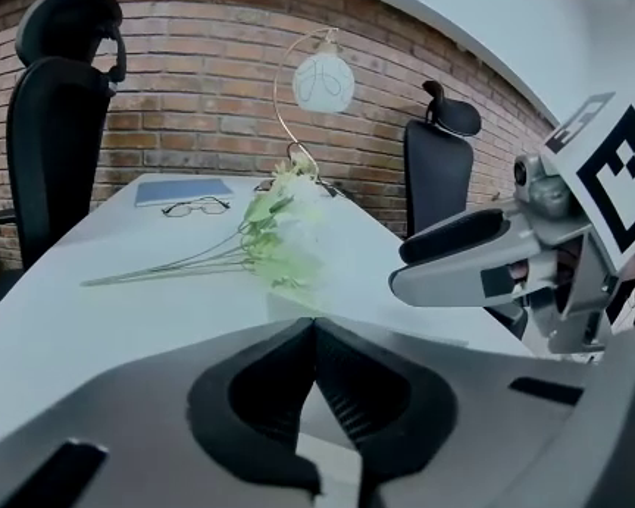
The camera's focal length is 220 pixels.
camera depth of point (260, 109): 58.8cm.
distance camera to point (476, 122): 68.4cm.
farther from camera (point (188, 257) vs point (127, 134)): Point (127, 134).
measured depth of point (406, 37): 56.4cm.
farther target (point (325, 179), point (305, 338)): Point (325, 179).
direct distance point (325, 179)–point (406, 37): 65.9cm.
